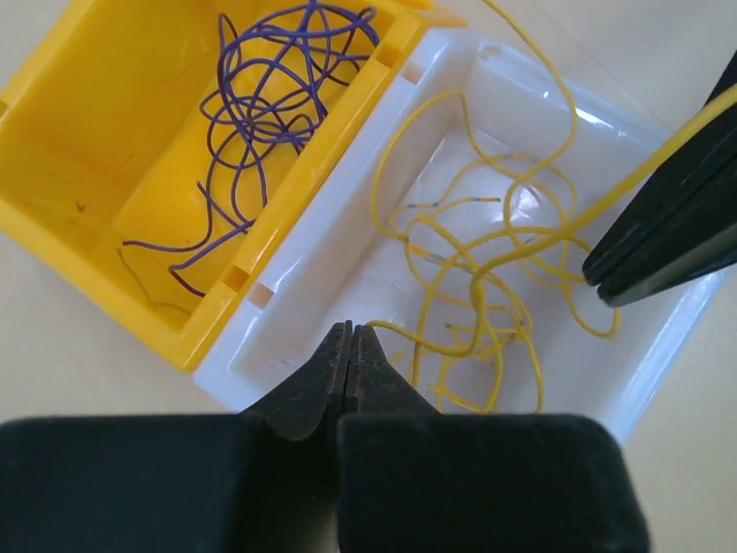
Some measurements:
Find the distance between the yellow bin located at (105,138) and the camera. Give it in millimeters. The depth is 198 mm.
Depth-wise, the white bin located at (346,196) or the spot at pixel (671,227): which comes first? The closer one is the spot at pixel (671,227).
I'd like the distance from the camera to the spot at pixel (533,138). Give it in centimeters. Roughly 20.3 cm from the viewpoint.
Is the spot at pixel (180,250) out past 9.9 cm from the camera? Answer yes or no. yes
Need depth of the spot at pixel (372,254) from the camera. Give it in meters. Approximately 0.222 m.
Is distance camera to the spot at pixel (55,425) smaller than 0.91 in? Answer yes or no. no
